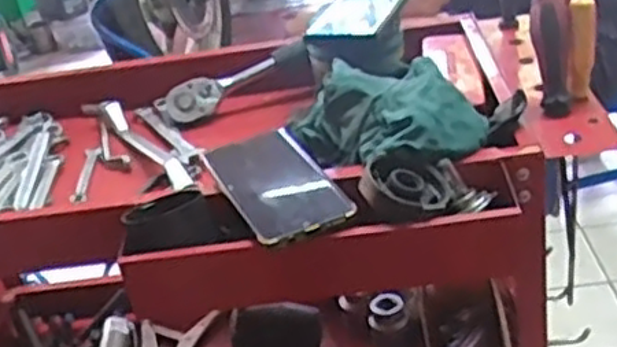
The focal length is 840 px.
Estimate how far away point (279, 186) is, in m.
0.668
